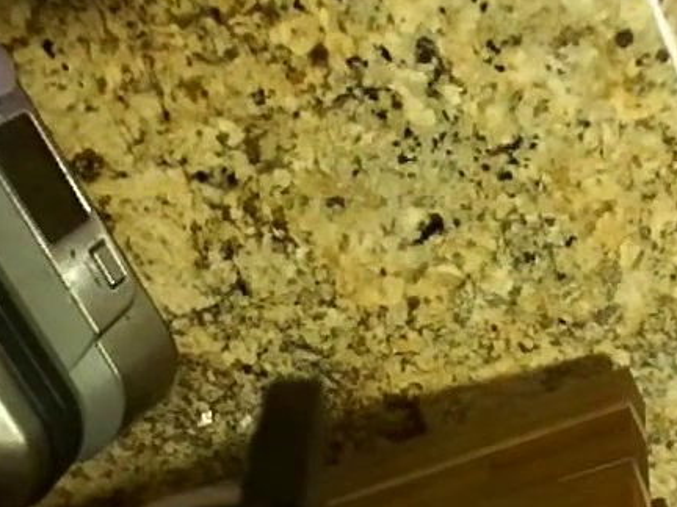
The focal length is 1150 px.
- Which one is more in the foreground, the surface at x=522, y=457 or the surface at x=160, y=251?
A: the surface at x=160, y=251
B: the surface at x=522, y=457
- B
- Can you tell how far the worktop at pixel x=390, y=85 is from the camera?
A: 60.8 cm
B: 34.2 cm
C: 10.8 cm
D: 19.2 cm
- A
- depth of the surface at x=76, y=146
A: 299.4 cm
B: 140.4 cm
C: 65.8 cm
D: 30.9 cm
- C
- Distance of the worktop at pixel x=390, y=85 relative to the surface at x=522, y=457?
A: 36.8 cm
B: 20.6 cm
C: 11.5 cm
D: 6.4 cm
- B
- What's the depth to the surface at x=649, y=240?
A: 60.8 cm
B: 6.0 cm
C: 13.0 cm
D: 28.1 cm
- A
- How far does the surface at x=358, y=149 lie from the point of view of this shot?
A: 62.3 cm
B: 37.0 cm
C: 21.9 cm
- A
